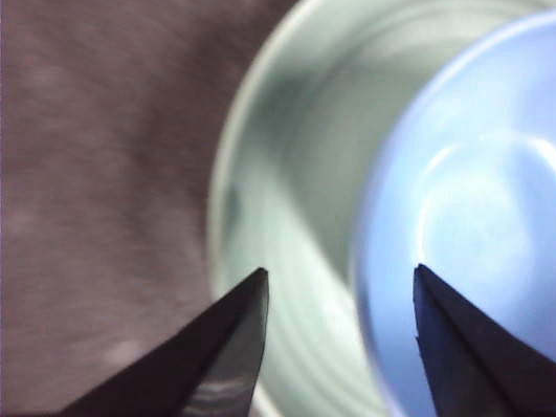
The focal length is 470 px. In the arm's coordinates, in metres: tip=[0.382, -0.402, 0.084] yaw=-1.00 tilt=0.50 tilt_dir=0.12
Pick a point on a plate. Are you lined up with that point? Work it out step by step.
Plate: at (350, 56)
Spot straight below the gripper: (317, 262)
Offset right in the picture ≈ 0.010 m
Offset up in the picture ≈ 0.071 m
Picture right, in the arm's axes = (cos(yaw), sin(yaw)) = (cos(-1.00), sin(-1.00)) = (0.540, -0.841)
Picture up, in the arm's axes = (-sin(yaw), cos(yaw)) = (0.841, 0.540)
Move = offset right * picture right + offset up * picture up = 0.010 * (0.540, -0.841) + 0.071 * (0.841, 0.540) = (0.065, 0.030) m
Target = tip + move = (0.382, -0.402) + (0.065, 0.030) = (0.447, -0.372) m
Distance to move = sqrt(0.065^2 + 0.030^2) = 0.072 m
Lined up (within 0.02 m)? 0.072 >= 0.02, so no
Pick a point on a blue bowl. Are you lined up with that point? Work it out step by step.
Blue bowl: at (519, 180)
Spot straight below the gripper: (317, 262)
Offset right in the picture ≈ 0.077 m
Offset up in the picture ≈ 0.029 m
Picture right, in the arm's axes = (cos(yaw), sin(yaw)) = (cos(-1.00), sin(-1.00)) = (0.540, -0.841)
Picture up, in the arm's axes = (-sin(yaw), cos(yaw)) = (0.841, 0.540)
Move = offset right * picture right + offset up * picture up = 0.077 * (0.540, -0.841) + 0.029 * (0.841, 0.540) = (0.066, -0.049) m
Target = tip + move = (0.382, -0.402) + (0.066, -0.049) = (0.448, -0.451) m
Distance to move = sqrt(0.066^2 + (-0.049)^2) = 0.082 m
Lined up (within 0.02 m)? 0.082 >= 0.02, so no
